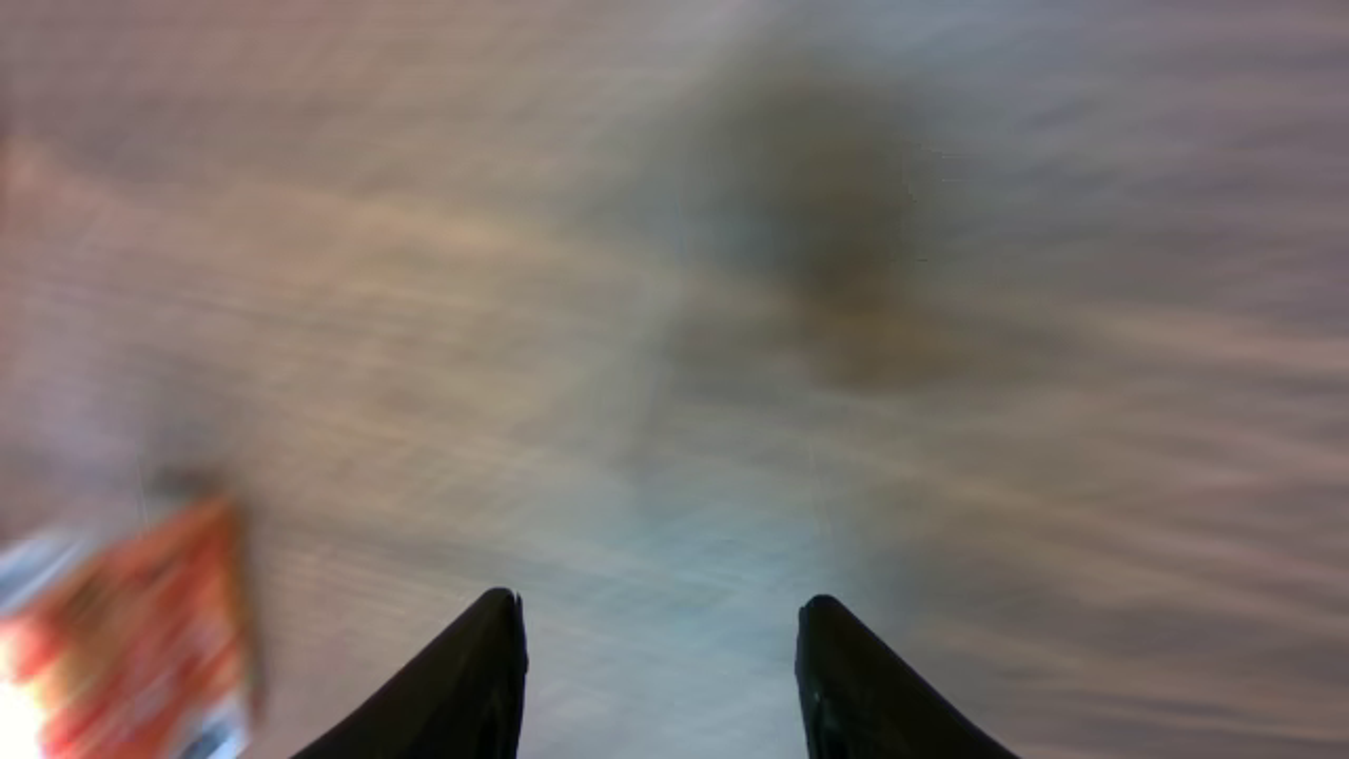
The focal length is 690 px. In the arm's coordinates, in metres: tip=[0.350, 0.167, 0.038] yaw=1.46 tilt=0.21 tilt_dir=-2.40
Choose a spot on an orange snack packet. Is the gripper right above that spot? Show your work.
Orange snack packet: pixel (129, 677)
Where the gripper would land: (703, 486)
Error right in the picture ≈ -0.117 m
Error up in the picture ≈ -0.040 m
Picture right, in the arm's axes = (cos(yaw), sin(yaw)) = (cos(1.46), sin(1.46)) = (0.111, 0.994)
Picture up, in the arm's axes = (-sin(yaw), cos(yaw)) = (-0.994, 0.111)
Move = error right × picture right + error up × picture up = -0.117 × (0.111, 0.994) + (-0.040) × (-0.994, 0.111) = (0.027, -0.121) m
Target = tip + move = (0.350, 0.167) + (0.027, -0.121) = (0.377, 0.046) m
Distance to move = √(0.027² + (-0.121)²) = 0.124 m
Lined up (within 0.02 m)? 0.124 ≥ 0.02, so no
